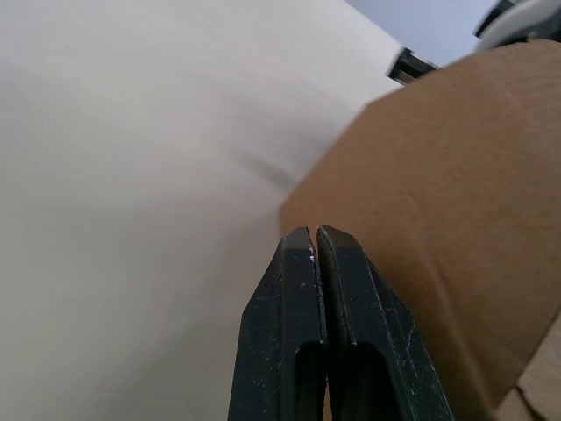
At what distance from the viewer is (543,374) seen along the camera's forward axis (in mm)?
59

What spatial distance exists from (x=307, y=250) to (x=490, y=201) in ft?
0.14

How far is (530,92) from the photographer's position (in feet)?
0.27

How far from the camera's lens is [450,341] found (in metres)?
0.07

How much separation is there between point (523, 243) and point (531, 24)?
0.12 metres

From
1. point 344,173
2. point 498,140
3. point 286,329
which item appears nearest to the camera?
point 286,329

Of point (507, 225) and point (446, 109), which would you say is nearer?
point (507, 225)

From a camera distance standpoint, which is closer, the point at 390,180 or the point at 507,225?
the point at 507,225

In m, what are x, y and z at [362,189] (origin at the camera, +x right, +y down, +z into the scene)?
(0.026, -0.006, 0.109)

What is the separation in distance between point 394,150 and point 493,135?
2.8 centimetres

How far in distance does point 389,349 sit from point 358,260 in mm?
20

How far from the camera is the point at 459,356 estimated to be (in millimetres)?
66

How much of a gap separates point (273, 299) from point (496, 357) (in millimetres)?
41

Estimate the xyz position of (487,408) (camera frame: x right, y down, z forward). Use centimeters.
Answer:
(3.7, 3.5, 6.0)

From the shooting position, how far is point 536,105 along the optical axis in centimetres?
8.0

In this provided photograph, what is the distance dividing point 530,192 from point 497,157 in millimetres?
12

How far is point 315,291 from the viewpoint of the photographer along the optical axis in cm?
6.6

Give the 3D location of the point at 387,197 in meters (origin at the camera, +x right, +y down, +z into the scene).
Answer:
(0.031, -0.003, 0.099)

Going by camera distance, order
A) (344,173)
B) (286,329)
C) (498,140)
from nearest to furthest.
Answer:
(286,329) < (498,140) < (344,173)

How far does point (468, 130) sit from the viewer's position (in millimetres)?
88

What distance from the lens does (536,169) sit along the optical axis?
0.07 metres

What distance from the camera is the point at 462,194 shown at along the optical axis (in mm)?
81

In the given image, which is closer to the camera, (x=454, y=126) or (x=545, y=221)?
(x=545, y=221)
